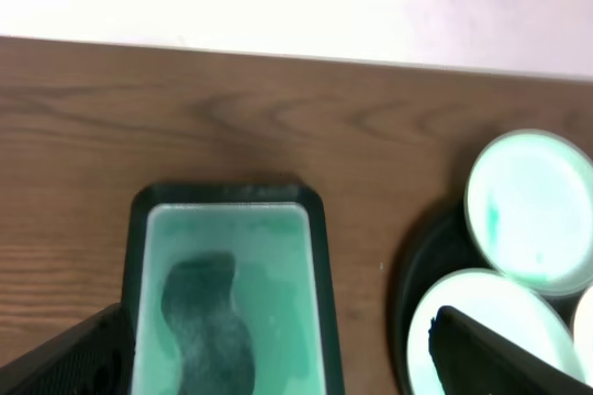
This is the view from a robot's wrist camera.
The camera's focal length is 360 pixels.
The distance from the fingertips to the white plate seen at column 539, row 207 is 445 mm.
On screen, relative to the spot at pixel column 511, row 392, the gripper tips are higher.
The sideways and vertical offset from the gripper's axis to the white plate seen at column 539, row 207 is 304 mm right and 122 mm down.
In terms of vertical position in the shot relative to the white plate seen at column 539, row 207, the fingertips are further down.
